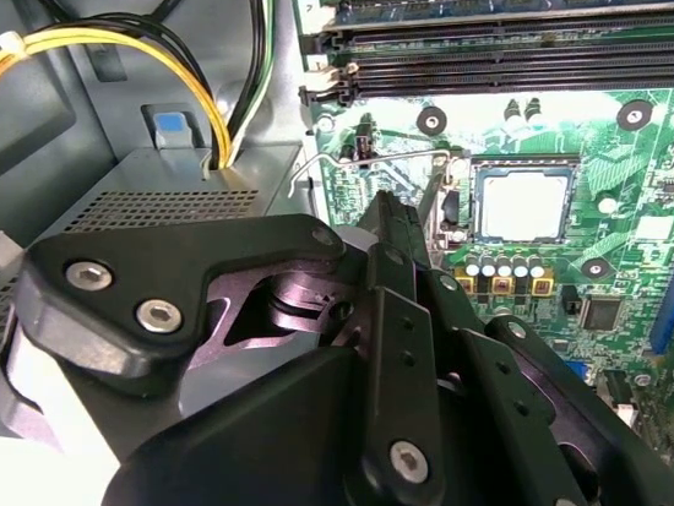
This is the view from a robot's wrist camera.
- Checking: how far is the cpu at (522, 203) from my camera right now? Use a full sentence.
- The depth of the cpu at (522, 203) is 20.1 centimeters.
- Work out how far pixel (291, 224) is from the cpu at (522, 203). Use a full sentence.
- The Euclidean distance from pixel (291, 224) to the cpu at (522, 203) measures 12.7 centimeters.
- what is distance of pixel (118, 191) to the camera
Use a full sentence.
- Pixel (118, 191) sits 20.7 centimeters from the camera.
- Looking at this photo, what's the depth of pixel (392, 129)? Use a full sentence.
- The distance from the camera to pixel (392, 129) is 19.9 centimeters.
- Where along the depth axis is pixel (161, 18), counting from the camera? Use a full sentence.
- The distance from the camera to pixel (161, 18) is 19.6 centimeters.
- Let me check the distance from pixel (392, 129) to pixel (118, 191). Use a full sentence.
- The real-world distance between pixel (392, 129) and pixel (118, 191) is approximately 11.8 centimeters.
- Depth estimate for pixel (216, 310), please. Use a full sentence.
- Pixel (216, 310) appears at a camera distance of 9.7 centimeters.
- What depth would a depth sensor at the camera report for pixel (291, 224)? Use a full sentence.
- The range from the camera to pixel (291, 224) is 11.2 centimeters.
